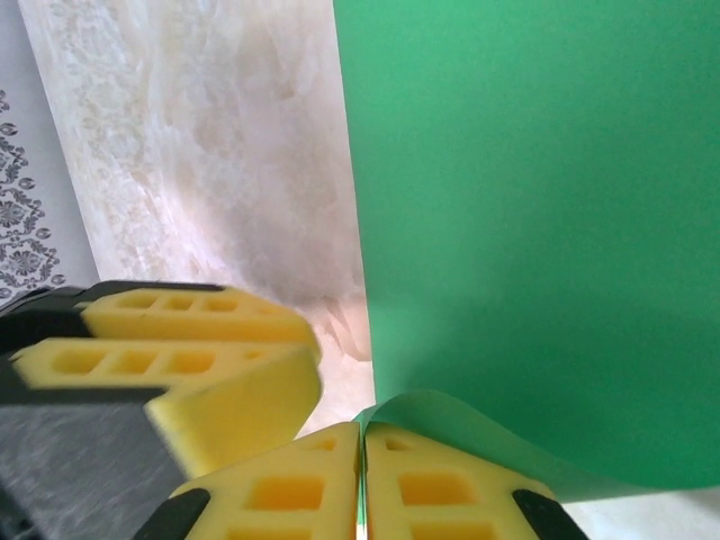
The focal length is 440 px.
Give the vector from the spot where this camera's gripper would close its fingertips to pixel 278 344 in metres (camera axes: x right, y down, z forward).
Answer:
(-0.021, -0.018, 0.015)

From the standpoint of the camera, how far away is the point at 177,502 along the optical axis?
60mm

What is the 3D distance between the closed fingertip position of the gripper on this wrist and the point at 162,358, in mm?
47

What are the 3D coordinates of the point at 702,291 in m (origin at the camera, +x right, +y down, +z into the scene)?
(0.051, 0.003, 0.066)

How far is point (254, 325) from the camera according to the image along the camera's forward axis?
116 mm

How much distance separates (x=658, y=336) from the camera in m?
0.072

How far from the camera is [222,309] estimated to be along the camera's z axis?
0.126 meters

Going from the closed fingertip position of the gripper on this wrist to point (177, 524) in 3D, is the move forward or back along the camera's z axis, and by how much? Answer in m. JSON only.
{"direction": "back", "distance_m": 0.038}

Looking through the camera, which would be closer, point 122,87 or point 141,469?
point 141,469

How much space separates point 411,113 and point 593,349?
60 millimetres

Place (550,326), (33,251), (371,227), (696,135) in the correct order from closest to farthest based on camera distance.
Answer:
(696,135) < (550,326) < (371,227) < (33,251)

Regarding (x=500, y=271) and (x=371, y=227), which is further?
(x=371, y=227)

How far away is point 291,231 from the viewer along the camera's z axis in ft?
0.500

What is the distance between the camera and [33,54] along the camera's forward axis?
454 mm

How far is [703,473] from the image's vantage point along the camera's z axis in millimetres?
72

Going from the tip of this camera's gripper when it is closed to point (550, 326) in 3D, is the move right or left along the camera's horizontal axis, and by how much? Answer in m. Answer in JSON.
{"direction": "right", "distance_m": 0.037}

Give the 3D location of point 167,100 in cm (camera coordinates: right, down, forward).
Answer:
(-9.1, -8.2, 20.6)

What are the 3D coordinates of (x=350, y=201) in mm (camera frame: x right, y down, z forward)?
(-3, -20, 124)

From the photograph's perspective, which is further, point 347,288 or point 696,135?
point 347,288

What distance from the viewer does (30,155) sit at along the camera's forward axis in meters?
0.482

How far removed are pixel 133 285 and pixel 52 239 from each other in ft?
1.618

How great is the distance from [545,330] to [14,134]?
0.580 metres

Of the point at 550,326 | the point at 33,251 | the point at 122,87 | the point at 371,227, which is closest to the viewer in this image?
the point at 550,326

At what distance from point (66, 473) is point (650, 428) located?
4.00 inches

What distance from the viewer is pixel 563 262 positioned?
0.265ft

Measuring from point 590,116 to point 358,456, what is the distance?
0.224 ft

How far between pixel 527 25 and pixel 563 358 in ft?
0.198
